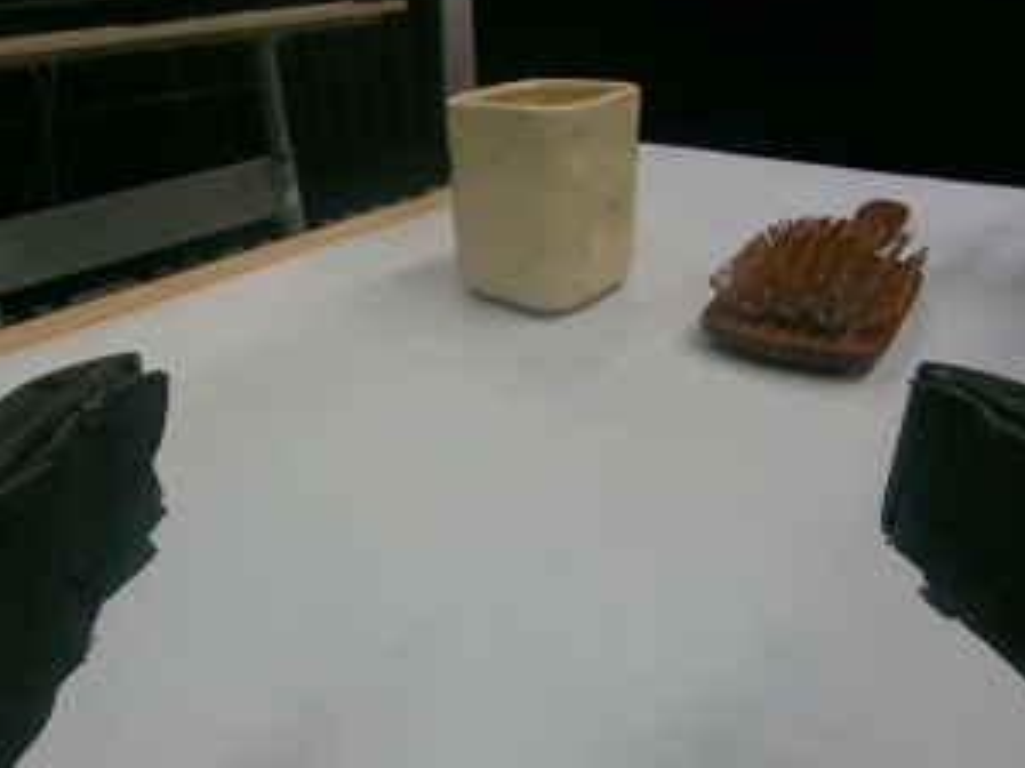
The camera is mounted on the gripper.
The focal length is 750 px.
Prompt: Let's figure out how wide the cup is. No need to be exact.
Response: Around 10 centimetres.

